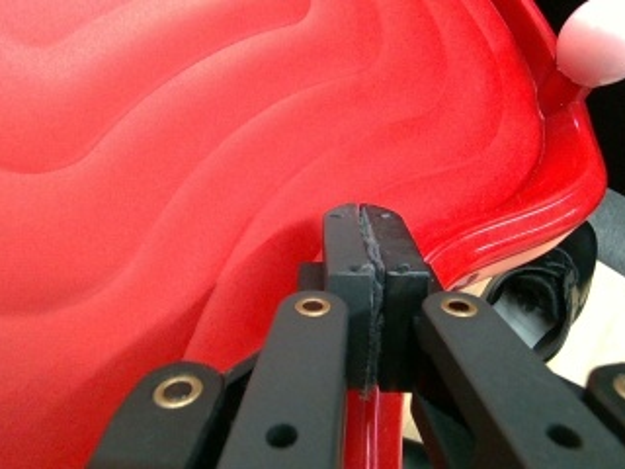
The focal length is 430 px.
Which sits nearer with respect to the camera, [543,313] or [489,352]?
[489,352]

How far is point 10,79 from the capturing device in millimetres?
84

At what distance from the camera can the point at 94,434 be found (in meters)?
0.09

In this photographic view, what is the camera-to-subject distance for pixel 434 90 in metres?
0.15

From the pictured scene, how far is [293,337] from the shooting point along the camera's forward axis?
6.5 centimetres

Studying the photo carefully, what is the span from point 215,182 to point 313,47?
0.05m

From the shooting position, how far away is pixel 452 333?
66mm

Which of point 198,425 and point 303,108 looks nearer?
point 198,425

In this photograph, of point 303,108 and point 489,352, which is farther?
point 303,108

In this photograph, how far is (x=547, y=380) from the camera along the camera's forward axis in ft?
0.18

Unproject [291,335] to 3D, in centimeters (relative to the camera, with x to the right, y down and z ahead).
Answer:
(-0.3, 1.5, 6.5)

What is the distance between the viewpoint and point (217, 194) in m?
0.10

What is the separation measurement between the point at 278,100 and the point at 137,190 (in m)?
0.05

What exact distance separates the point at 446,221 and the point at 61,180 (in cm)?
10.7

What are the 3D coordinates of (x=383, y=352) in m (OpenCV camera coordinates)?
(0.014, 0.023, 0.083)

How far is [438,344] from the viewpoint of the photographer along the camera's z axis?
2.61 inches

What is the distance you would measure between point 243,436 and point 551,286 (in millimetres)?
412
